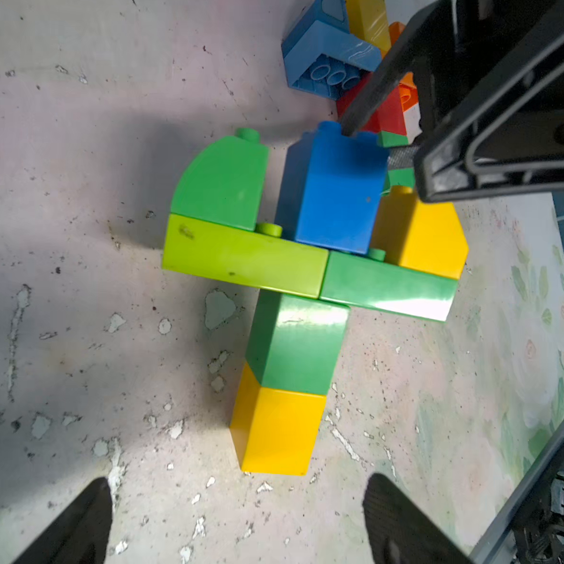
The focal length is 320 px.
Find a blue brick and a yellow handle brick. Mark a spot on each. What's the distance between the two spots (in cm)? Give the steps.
Blue brick: at (334, 193), depth ≈ 12.2 cm
Yellow handle brick: at (279, 428), depth ≈ 13.9 cm
Offset in the image plane ≈ 9.2 cm
Depth offset = 13.9 - 12.2 = 1.7 cm
Distance = sqrt(offset in the image plane^2 + depth offset^2) = sqrt(9.2^2 + 1.7^2) = 9.4 cm
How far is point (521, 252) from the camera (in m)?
0.40
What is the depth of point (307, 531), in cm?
18.9
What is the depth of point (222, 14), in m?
0.20
